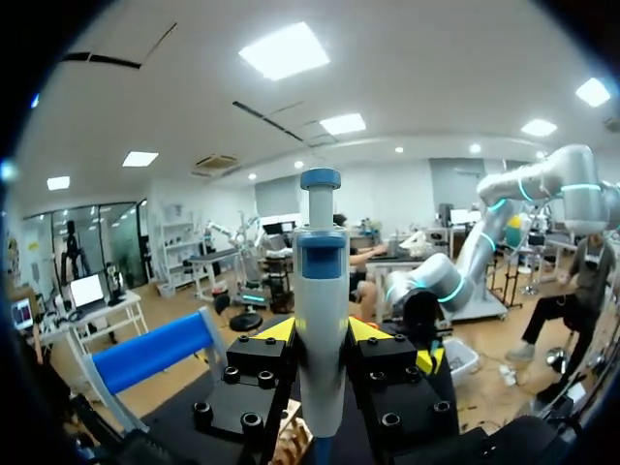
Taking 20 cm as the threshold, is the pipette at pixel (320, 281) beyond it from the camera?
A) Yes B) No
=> B) No
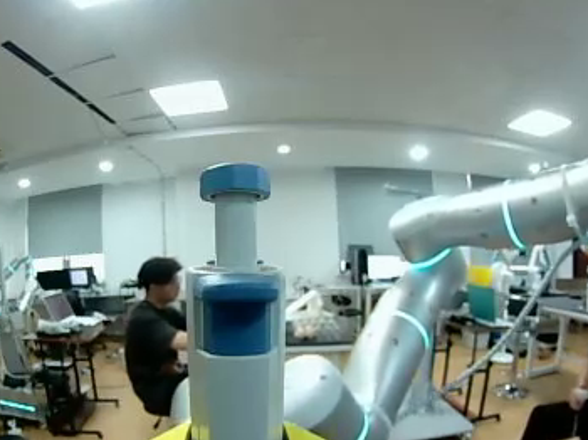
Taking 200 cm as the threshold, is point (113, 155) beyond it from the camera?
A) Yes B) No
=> A) Yes
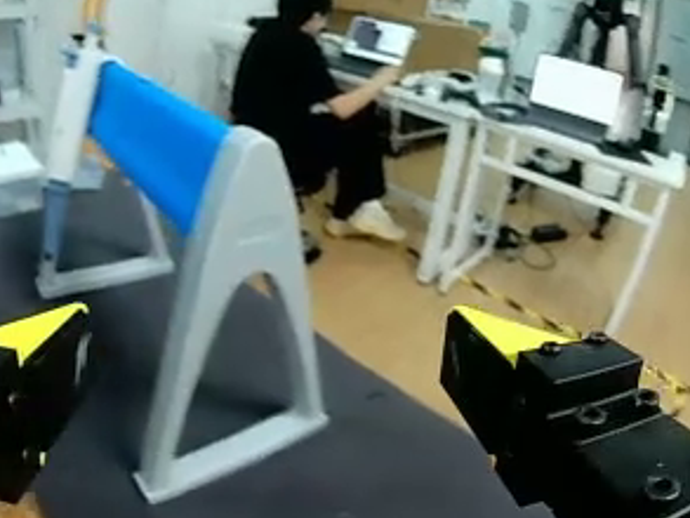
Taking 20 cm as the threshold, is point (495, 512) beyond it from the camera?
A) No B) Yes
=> B) Yes
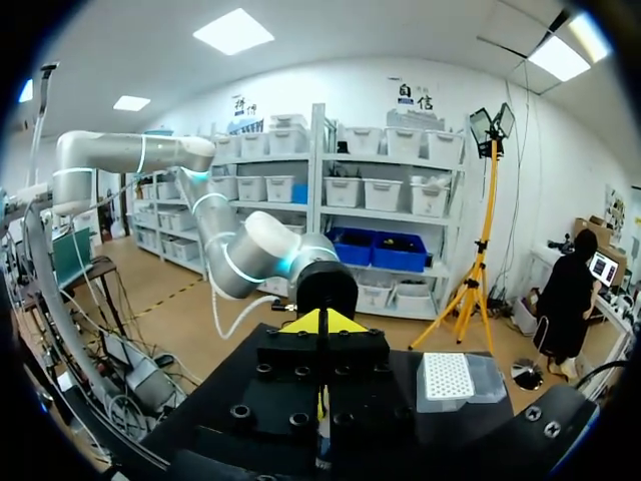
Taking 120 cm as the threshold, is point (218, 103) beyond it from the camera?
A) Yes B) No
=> A) Yes
